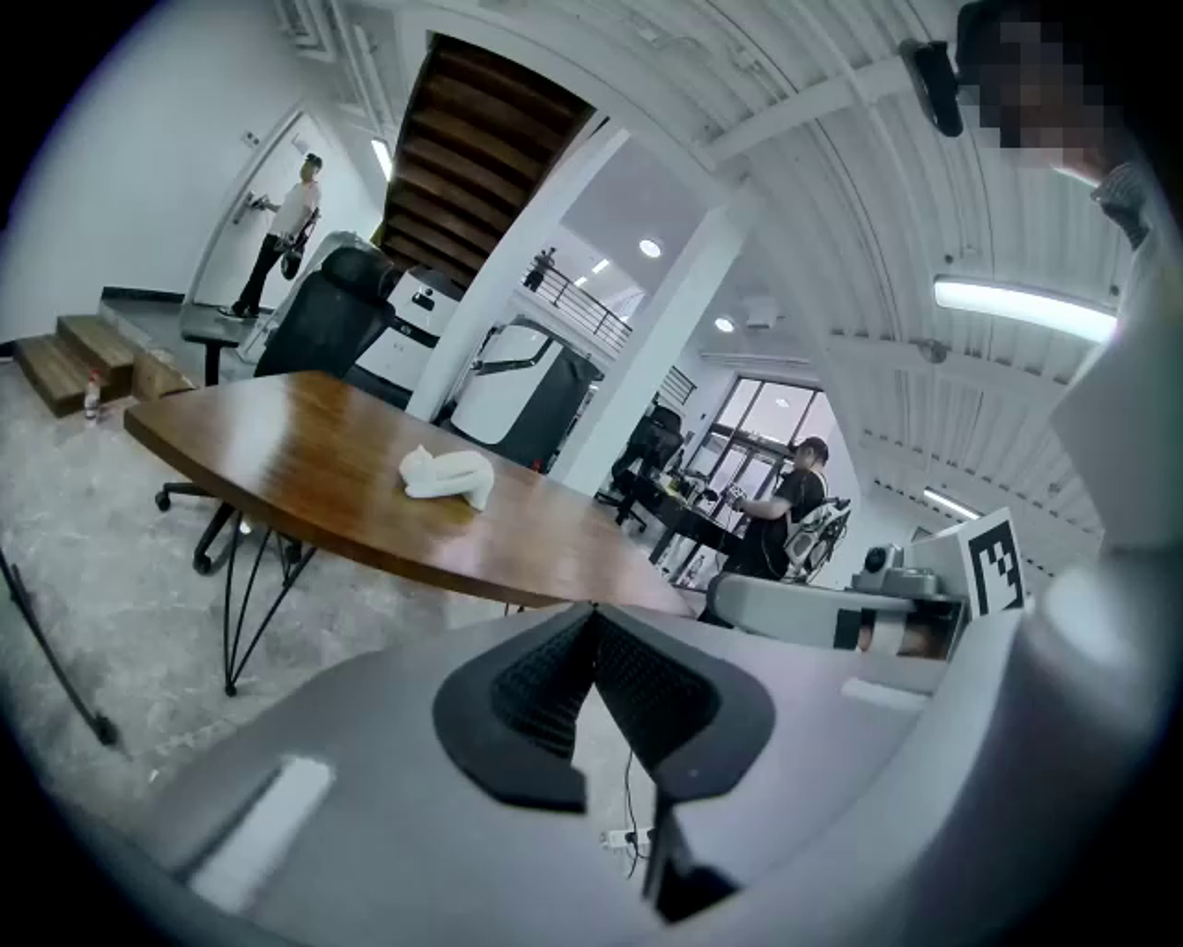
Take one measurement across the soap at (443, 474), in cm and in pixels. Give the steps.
Real size: about 15.7 cm
Edges: (398, 466), (493, 483)
Size in the image = sqrt((493 - 398)^2 + (483 - 466)^2) = 97 px
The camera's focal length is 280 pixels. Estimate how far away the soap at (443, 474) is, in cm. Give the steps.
Depth = focal length * real size / size in the image = 280 * 15.7 / 97 = 45.3 cm
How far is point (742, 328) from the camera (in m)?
5.899
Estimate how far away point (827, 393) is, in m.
2.515
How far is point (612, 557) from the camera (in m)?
0.605
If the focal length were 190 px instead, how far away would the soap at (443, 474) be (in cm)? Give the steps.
Depth = focal length * real size / size in the image = 190 * 15.7 / 97 = 30.8 cm
